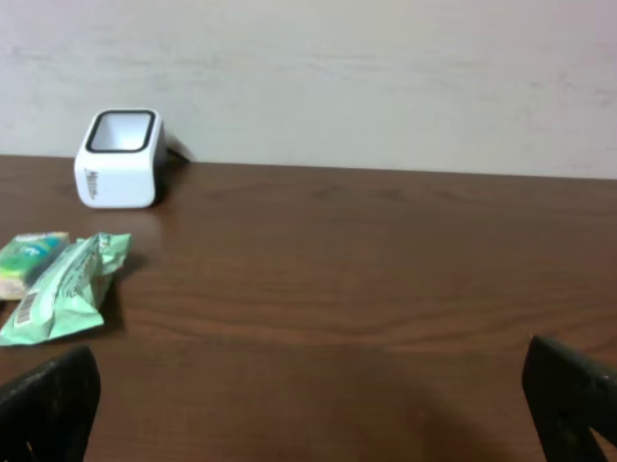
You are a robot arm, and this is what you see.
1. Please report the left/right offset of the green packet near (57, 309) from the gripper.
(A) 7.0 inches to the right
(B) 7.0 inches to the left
(B)
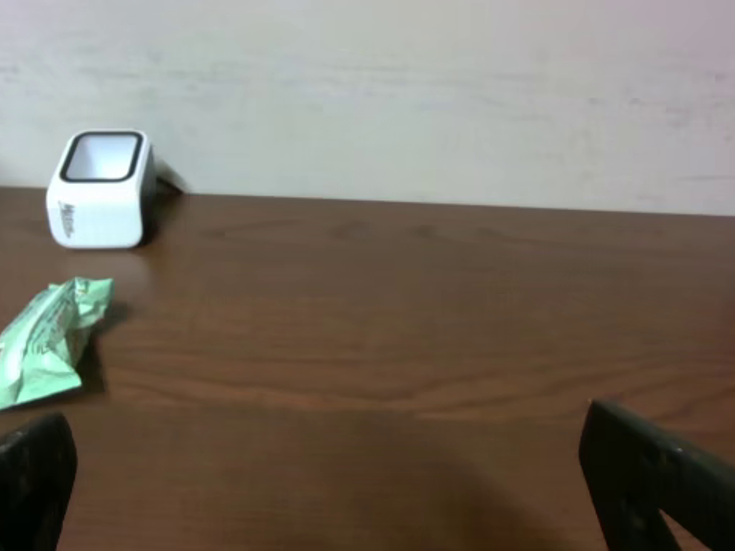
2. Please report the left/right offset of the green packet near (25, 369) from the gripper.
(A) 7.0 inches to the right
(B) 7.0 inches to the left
(B)
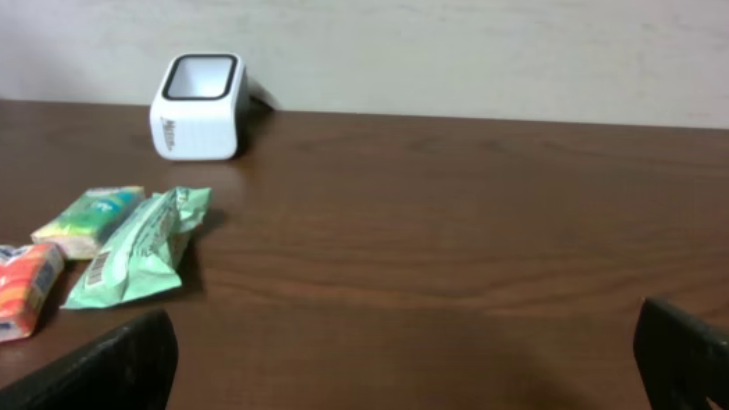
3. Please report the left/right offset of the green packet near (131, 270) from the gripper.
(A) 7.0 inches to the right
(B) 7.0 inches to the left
(B)
